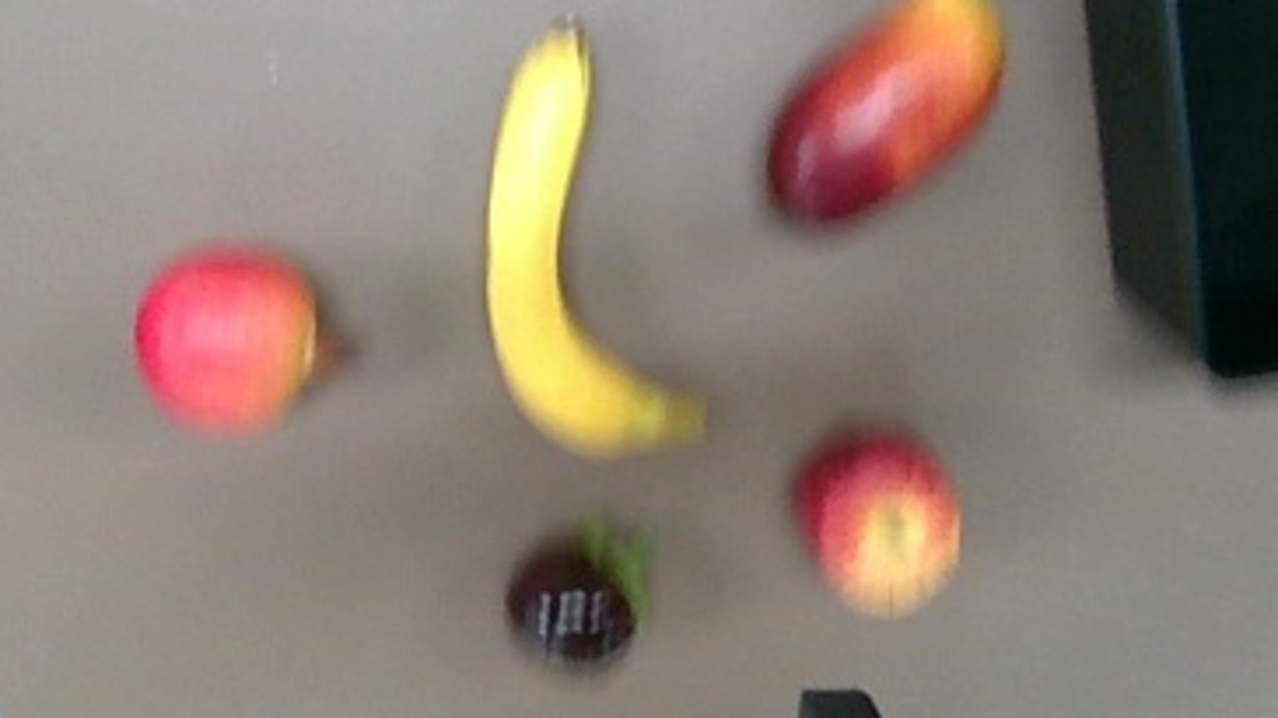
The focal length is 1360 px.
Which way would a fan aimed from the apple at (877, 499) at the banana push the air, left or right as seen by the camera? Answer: Left
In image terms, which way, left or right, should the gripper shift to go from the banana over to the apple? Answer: Right
